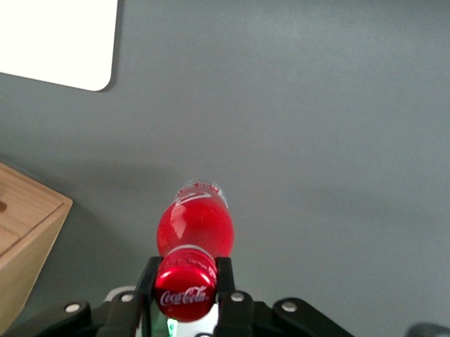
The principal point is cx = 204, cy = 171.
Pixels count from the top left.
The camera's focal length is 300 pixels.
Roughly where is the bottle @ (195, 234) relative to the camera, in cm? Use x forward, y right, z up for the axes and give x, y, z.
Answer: [16.5, -0.5, -3.5]
